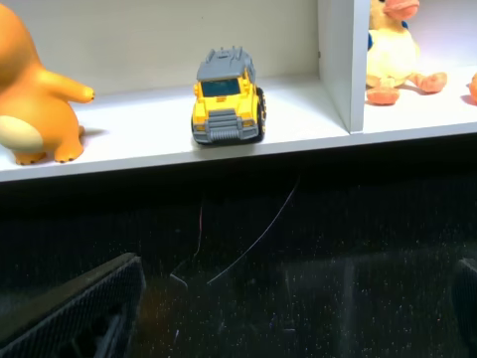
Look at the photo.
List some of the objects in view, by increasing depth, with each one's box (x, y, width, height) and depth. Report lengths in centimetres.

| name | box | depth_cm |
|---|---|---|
| yellow toy truck | [191, 47, 75, 97] | 24.8 |
| yellow plush duck | [367, 0, 80, 105] | 33.3 |

